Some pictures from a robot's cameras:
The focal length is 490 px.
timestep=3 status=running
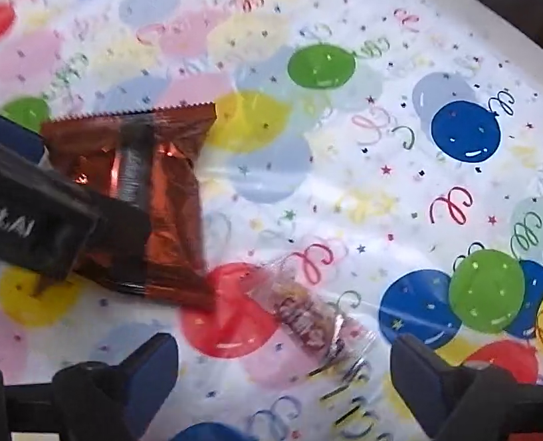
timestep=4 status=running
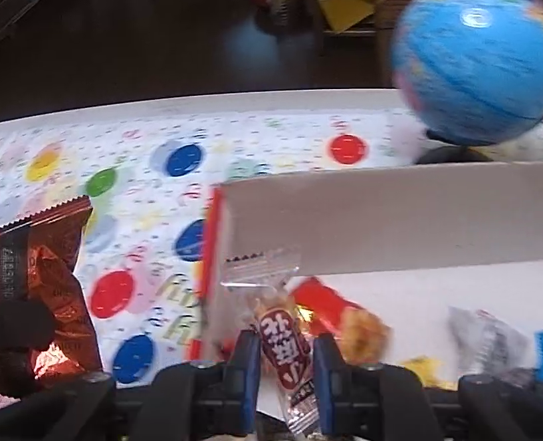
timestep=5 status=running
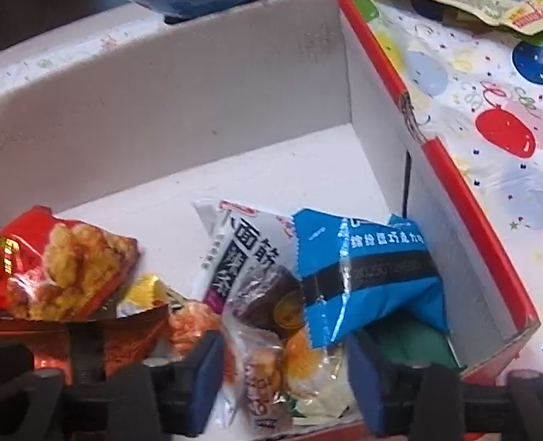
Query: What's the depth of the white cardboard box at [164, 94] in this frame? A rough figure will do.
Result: 0.29m
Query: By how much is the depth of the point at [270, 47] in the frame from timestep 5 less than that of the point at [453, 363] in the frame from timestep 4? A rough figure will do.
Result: 0.06m
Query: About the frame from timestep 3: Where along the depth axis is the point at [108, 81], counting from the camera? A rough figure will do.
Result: 0.28m
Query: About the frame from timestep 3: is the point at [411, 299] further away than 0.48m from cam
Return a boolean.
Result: False
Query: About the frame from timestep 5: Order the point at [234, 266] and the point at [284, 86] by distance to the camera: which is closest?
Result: The point at [234, 266]
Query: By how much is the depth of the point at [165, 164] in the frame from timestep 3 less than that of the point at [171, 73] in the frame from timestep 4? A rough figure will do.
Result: 1.97m
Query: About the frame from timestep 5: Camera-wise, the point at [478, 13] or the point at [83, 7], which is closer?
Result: The point at [478, 13]
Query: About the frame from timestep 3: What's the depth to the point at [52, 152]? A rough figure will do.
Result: 0.22m
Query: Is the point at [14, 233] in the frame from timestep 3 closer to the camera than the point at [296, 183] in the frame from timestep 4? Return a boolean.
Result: True
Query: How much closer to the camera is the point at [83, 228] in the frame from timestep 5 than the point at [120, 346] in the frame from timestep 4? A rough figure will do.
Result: 0.12m
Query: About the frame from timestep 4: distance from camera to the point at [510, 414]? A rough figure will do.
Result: 0.07m
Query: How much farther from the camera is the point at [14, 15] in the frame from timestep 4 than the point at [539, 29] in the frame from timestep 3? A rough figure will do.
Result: 1.36m
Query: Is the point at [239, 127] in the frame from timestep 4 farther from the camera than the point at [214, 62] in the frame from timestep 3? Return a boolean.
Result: True
